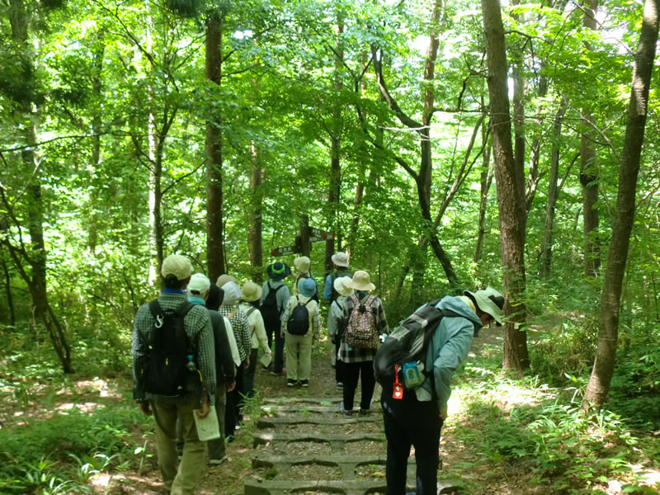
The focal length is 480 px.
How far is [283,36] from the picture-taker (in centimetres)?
941

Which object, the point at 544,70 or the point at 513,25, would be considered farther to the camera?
the point at 513,25

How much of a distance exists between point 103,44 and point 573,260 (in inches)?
398

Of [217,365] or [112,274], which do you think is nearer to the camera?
[217,365]

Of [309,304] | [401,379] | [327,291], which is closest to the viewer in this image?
[401,379]

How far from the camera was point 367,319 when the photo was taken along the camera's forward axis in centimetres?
575

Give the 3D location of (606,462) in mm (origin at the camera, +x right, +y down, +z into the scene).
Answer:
(2207, 1714, 3791)

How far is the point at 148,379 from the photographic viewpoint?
338 centimetres

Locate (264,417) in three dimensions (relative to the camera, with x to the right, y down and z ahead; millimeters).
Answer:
(-822, 2124, 5957)

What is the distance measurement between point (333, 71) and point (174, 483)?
1060 cm

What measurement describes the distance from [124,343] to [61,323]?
159 cm

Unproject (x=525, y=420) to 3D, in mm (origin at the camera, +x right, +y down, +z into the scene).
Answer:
(2056, 1813, 4988)

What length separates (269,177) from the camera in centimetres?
1063

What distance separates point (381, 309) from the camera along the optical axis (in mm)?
5883

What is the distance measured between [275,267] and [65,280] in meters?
3.67

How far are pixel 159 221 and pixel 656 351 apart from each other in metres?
6.73

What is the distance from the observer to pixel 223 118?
7.26 m

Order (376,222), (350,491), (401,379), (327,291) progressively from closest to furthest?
(401,379)
(350,491)
(327,291)
(376,222)

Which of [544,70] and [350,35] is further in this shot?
[350,35]

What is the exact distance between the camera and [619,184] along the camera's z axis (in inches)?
179

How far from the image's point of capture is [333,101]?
10.7 metres

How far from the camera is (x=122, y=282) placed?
7727 millimetres

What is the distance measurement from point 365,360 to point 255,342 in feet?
4.67
